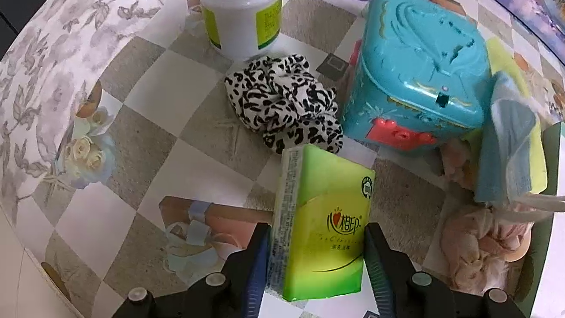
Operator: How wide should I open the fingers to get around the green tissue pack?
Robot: ~1.6in
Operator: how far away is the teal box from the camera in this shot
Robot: ~4.5in
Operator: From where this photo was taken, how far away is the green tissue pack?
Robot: ~4.2in
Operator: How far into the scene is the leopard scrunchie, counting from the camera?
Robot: ~6.1in
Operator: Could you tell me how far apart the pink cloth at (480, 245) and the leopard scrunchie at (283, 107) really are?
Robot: ~6.8in
